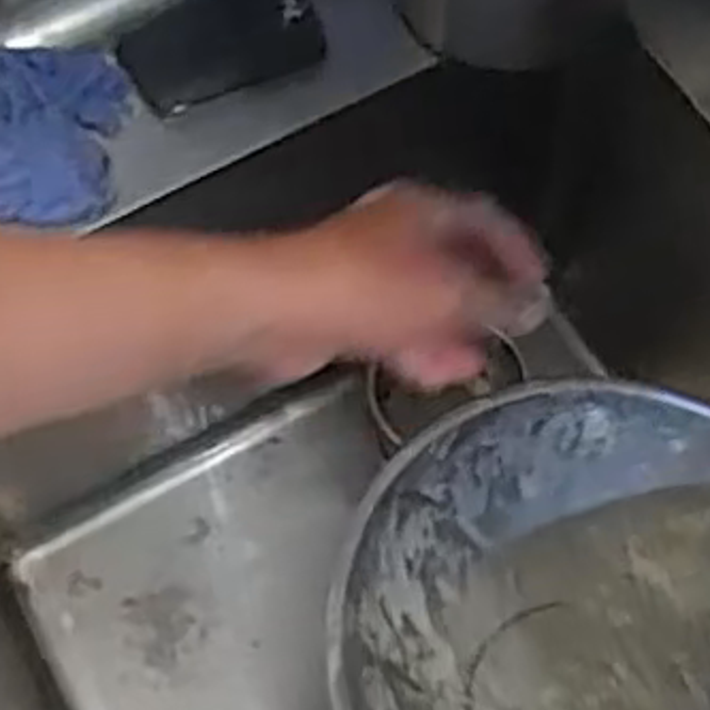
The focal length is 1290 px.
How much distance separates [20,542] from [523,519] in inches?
14.74

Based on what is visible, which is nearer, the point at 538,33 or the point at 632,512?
the point at 538,33

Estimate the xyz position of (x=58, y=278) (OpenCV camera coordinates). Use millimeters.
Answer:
(-106, -28, 465)

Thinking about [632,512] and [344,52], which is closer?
[344,52]

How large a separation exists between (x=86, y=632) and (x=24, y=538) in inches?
3.35

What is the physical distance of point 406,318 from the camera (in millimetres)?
519

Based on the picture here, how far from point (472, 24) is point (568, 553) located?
35.1 centimetres

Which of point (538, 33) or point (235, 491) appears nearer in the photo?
point (538, 33)

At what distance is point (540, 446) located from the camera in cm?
81.5

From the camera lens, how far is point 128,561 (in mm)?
968

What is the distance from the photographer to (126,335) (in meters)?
0.479

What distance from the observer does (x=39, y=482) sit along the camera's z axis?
3.237ft

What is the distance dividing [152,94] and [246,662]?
0.419 meters

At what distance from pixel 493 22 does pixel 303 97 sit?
0.122m

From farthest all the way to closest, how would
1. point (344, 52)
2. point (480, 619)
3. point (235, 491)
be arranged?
point (235, 491) > point (480, 619) > point (344, 52)

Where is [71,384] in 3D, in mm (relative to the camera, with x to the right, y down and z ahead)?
(-104, 11, 476)

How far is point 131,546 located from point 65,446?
92 millimetres

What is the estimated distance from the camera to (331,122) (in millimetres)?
727

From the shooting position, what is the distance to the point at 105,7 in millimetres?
732

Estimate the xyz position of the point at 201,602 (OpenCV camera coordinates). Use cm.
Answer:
(-11.1, 18.0, 94.4)

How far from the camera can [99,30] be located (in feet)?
2.409

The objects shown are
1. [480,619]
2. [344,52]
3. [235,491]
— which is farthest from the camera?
[235,491]

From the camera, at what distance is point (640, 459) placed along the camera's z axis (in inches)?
32.41
